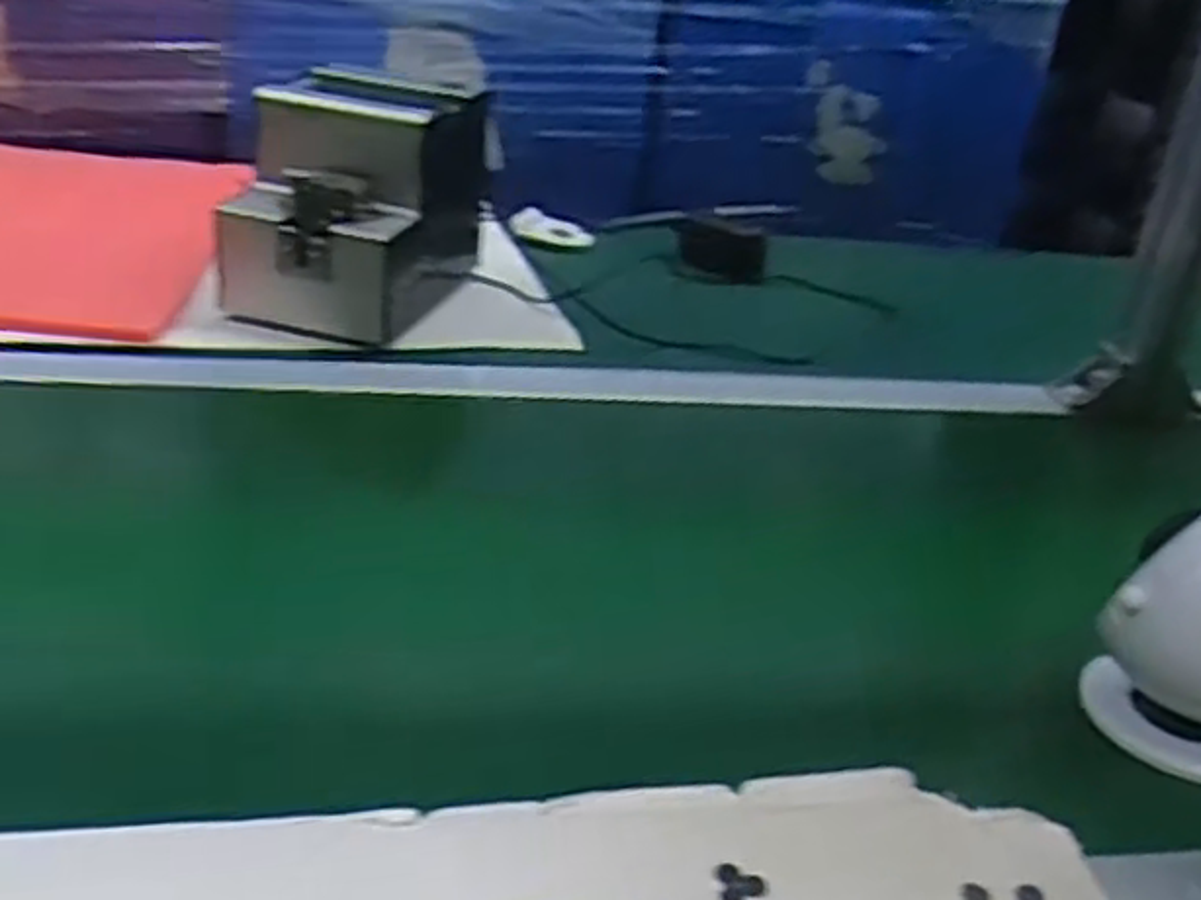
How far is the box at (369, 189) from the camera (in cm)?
86.3
